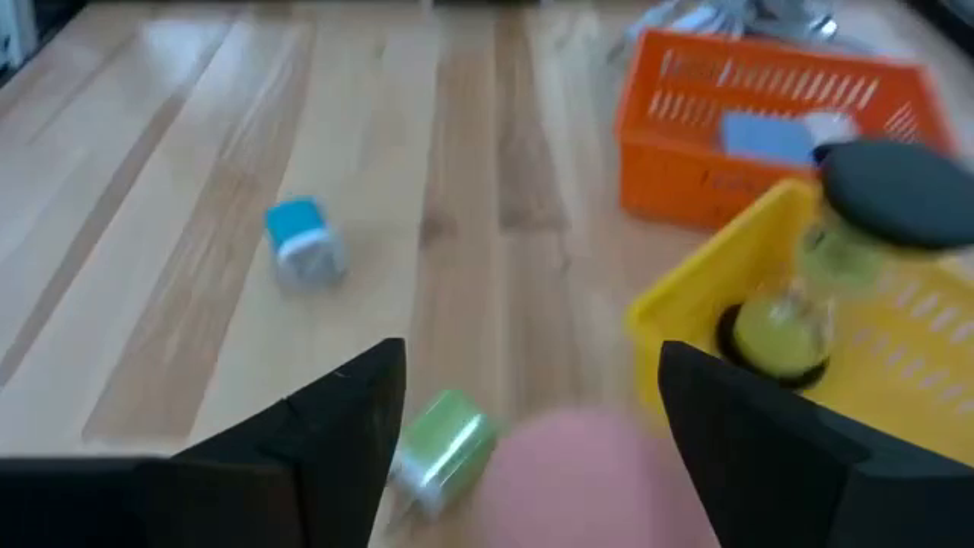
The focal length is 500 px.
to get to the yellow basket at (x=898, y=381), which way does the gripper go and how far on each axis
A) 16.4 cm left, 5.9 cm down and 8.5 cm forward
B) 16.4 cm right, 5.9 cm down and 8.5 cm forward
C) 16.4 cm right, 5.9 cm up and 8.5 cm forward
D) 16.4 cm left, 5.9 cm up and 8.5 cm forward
B) 16.4 cm right, 5.9 cm down and 8.5 cm forward
